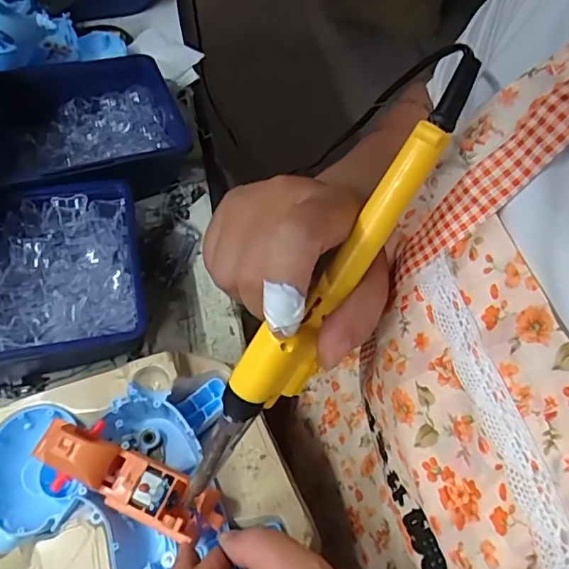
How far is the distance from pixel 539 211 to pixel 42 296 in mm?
334

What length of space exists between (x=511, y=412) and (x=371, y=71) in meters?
1.642

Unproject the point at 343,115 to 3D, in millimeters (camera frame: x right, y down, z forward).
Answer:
(184, -524, 1663)

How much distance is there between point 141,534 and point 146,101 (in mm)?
370

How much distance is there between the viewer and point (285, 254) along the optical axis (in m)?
0.204

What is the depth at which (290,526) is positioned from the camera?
301 mm

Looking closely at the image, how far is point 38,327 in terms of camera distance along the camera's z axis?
1.241ft

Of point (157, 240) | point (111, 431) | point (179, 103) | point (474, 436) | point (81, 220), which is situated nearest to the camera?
point (474, 436)

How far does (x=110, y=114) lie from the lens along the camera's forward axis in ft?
1.617

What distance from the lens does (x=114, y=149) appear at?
1.439ft

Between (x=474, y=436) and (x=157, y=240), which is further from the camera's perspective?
(x=157, y=240)

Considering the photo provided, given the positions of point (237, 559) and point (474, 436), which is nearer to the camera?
point (474, 436)

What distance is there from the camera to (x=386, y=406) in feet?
0.869

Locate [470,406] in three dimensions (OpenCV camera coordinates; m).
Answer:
(0.078, 0.051, 0.226)

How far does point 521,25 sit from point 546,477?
0.250 meters

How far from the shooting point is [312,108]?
155.5 centimetres

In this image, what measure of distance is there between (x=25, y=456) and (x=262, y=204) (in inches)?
9.05

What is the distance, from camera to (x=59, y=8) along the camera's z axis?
57.0 centimetres

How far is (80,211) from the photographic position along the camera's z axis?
1.343 ft

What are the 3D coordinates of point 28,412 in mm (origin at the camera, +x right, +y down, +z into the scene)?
(-158, 79, 330)

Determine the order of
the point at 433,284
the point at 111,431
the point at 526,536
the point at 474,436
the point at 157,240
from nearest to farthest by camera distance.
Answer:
the point at 526,536 → the point at 474,436 → the point at 433,284 → the point at 111,431 → the point at 157,240

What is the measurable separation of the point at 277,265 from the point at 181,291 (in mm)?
238

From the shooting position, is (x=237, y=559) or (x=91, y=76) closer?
(x=237, y=559)
